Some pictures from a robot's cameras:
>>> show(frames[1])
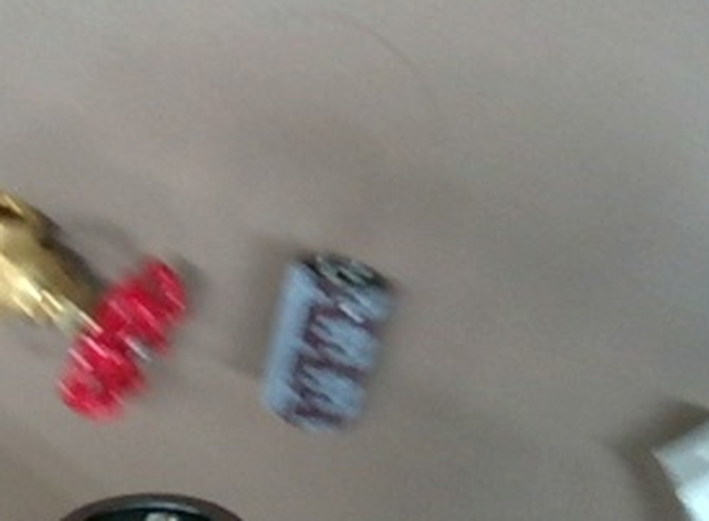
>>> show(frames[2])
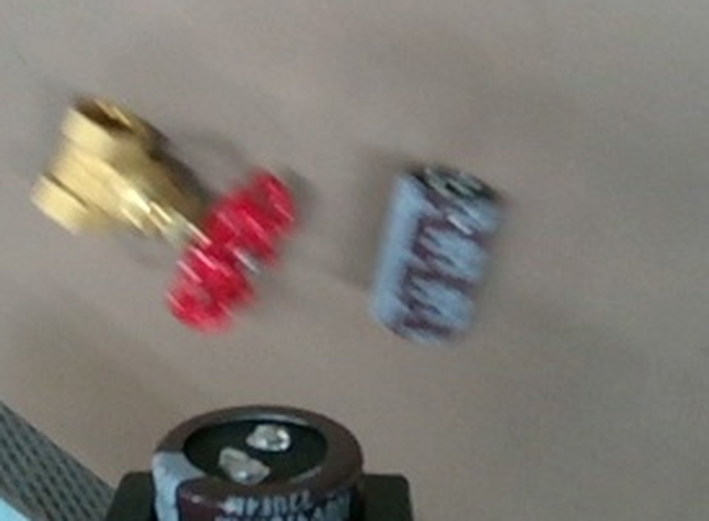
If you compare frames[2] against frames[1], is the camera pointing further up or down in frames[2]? Down
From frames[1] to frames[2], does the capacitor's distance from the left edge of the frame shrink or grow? Grow
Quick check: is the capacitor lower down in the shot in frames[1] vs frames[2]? Yes
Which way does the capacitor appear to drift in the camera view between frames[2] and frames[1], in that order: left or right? Left
